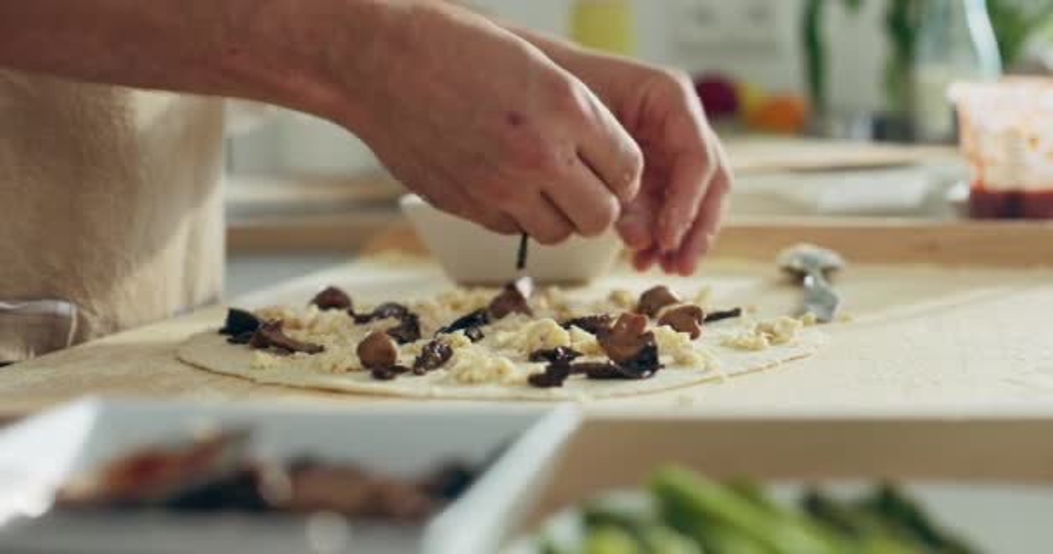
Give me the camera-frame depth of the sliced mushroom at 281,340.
The camera is 1.168 metres from the sliced mushroom at 281,340.
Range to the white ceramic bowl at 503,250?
It's 1.396 metres away.
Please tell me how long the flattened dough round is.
Estimated 0.301 metres.
